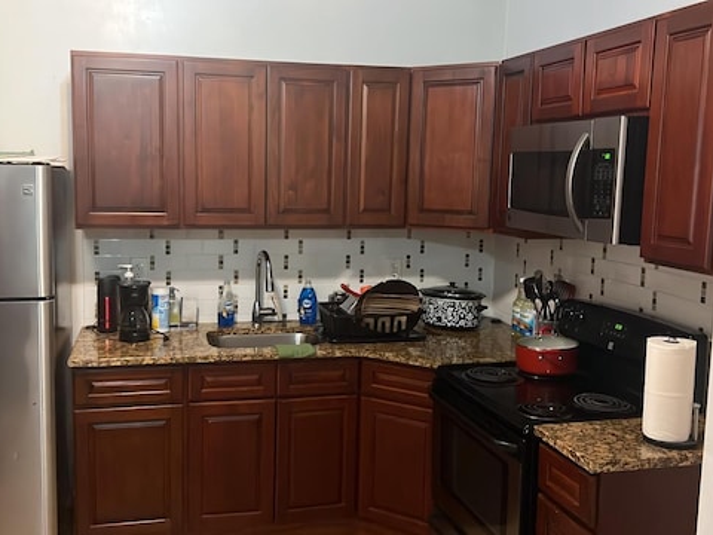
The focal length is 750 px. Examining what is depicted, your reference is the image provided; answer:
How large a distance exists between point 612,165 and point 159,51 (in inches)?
84.3

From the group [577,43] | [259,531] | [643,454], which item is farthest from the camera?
[259,531]

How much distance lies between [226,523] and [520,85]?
2.26 metres

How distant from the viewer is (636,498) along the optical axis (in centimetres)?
222

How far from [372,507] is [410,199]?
1419 mm

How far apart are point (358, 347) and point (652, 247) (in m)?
1.41

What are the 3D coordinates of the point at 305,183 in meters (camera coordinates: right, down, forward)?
(-0.24, -0.38, 3.44)

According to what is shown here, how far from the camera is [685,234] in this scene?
7.38 feet

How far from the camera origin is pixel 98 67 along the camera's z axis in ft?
10.2

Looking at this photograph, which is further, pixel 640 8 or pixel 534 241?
pixel 534 241

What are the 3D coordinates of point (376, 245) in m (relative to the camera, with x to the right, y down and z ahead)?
(0.10, -0.11, 3.95)

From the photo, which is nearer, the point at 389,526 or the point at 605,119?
the point at 605,119

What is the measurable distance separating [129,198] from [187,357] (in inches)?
29.4

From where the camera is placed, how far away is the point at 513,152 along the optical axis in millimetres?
3183

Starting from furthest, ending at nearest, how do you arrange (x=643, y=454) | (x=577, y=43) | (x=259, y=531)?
1. (x=259, y=531)
2. (x=577, y=43)
3. (x=643, y=454)

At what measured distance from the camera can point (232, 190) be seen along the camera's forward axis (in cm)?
335

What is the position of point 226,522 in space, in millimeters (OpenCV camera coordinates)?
(-564, 1104, 3229)

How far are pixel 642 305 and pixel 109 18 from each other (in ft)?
8.63

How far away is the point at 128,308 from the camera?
10.8ft

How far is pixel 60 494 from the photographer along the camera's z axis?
11.0 feet

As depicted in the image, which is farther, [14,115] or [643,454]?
[14,115]

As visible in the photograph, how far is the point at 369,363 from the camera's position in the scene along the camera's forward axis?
130 inches

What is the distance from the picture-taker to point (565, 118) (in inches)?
114
